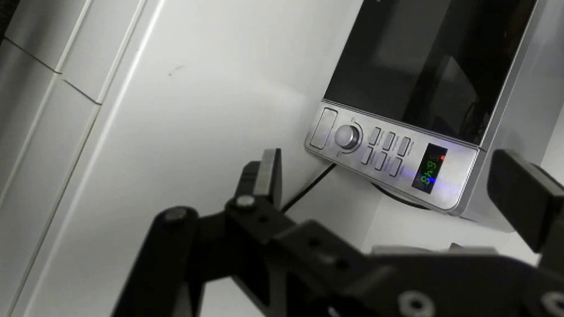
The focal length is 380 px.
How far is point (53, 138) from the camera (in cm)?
47.8
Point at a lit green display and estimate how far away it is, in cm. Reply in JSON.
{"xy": [430, 169], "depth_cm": 43.7}
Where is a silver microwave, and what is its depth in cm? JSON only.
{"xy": [537, 60], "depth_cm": 46.9}
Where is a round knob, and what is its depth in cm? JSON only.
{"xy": [346, 136], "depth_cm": 51.2}
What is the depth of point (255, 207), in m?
0.11
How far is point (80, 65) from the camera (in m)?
0.50
